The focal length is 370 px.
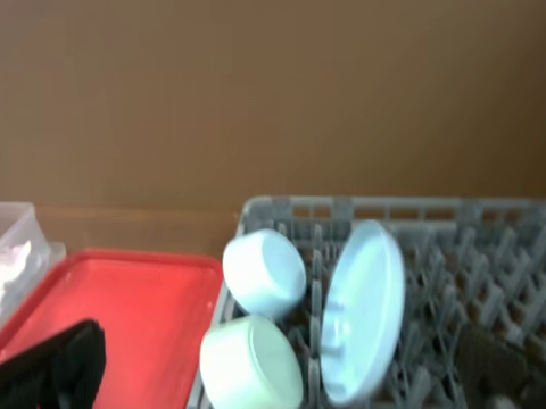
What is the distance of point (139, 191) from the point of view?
0.724 m

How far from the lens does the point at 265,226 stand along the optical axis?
58.1cm

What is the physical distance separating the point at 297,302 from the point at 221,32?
0.394 m

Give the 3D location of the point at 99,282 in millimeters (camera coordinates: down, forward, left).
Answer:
(125, 596, 279)

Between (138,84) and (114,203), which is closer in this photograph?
(138,84)

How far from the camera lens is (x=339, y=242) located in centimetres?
60.3

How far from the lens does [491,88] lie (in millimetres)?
530

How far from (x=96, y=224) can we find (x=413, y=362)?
0.609m

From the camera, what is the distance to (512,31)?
1.582ft

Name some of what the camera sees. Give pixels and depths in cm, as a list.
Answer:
- bowls [264, 273]: 43.2 cm

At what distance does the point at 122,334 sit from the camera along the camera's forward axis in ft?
1.684

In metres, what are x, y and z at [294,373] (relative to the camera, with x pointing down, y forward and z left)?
(0.169, 0.369, -0.021)

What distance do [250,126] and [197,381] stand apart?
40.0cm

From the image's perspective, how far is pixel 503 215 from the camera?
53.5 cm

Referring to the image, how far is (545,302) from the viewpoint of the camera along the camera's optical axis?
0.469 meters

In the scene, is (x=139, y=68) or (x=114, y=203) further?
(x=114, y=203)

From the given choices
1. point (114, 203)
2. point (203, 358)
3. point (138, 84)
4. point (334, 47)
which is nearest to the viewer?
point (203, 358)

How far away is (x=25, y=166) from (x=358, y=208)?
2.098 ft
